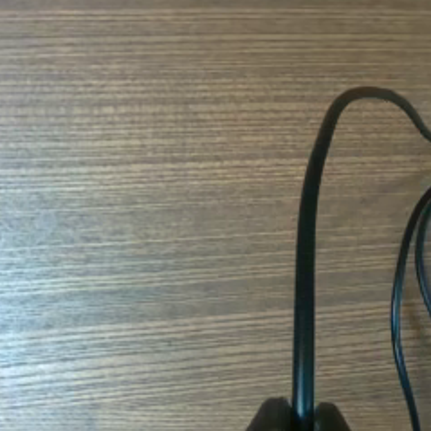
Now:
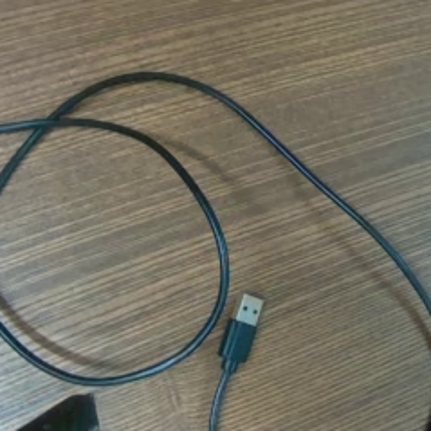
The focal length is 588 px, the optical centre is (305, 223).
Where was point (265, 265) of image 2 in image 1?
out of view
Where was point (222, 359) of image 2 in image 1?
out of view
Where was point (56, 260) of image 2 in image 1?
out of view
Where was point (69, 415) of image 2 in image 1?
on the gripper
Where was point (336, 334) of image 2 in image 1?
out of view
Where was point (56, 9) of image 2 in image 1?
out of view
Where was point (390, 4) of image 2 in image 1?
out of view
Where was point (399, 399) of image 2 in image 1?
out of view
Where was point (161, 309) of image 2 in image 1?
out of view
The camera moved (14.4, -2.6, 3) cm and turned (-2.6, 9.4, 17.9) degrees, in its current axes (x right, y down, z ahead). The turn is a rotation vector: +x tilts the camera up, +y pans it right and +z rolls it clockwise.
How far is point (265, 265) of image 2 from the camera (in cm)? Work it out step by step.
Same point in image 1: out of view, so can't triangulate
Depth ≈ 27.3 cm
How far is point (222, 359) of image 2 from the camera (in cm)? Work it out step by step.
Same point in image 1: out of view, so can't triangulate
Depth ≈ 25.8 cm
